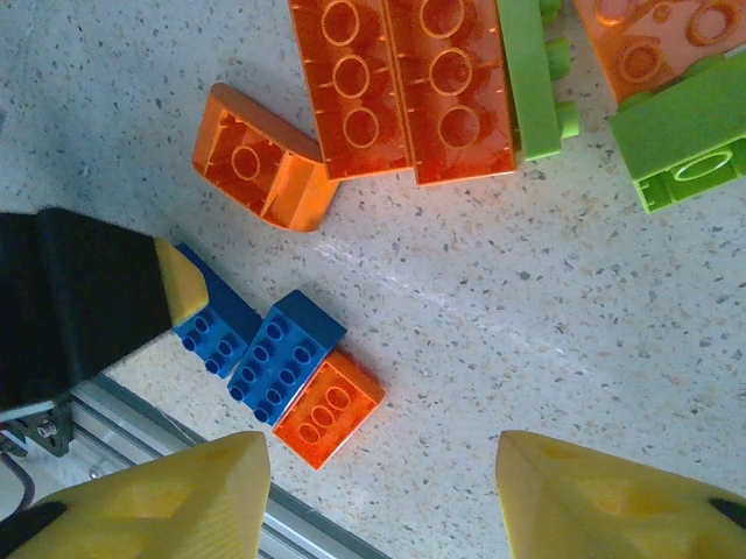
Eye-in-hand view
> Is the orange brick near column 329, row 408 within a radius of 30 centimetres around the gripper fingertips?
Yes
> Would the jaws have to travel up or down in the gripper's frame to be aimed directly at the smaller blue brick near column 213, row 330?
In the end effector's frame, the vertical direction toward the smaller blue brick near column 213, row 330 is down.
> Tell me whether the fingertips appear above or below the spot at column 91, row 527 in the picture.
In the picture, the fingertips are above the spot at column 91, row 527.
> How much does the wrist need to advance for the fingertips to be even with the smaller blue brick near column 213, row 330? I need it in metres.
Only counting the approach direction, the smaller blue brick near column 213, row 330 is forward of the fingertip plane by 0.118 metres.
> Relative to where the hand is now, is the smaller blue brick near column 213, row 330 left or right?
Relative to the end effector, the smaller blue brick near column 213, row 330 falls on the left.
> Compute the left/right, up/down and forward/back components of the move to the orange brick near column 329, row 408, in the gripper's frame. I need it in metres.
The TCP reaches the orange brick near column 329, row 408 after a tool-frame translation of 0.024 metres to the left, 0.077 metres down and 0.101 metres forward.
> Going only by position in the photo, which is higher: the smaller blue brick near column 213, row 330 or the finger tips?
In the photo, the smaller blue brick near column 213, row 330 appears higher than the finger tips.
